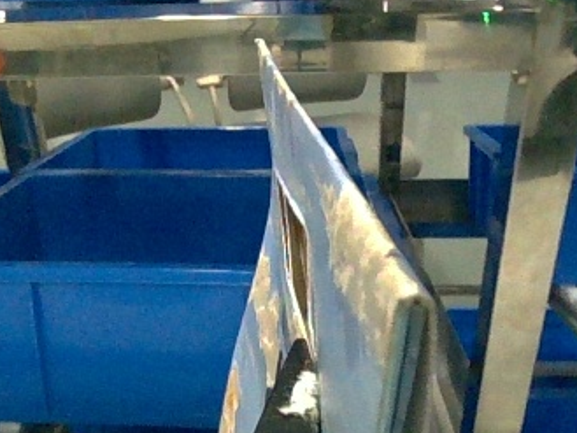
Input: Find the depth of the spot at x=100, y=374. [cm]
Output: Looks like 64.7 centimetres.
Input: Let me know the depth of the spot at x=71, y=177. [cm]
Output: 93.3 centimetres or so.
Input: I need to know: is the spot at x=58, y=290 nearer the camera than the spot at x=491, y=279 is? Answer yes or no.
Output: No
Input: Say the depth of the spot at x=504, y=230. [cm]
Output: Its depth is about 48.5 centimetres.
